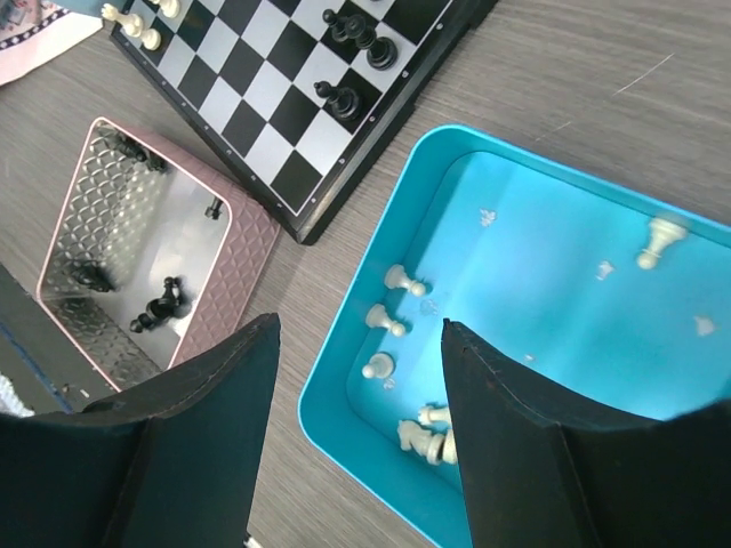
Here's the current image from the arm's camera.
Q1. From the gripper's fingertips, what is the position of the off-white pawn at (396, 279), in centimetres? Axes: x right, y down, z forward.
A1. (2.0, -1.5, 11.8)

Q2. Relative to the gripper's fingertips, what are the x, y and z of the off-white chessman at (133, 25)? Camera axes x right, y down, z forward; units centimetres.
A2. (-18.1, -21.3, 19.8)

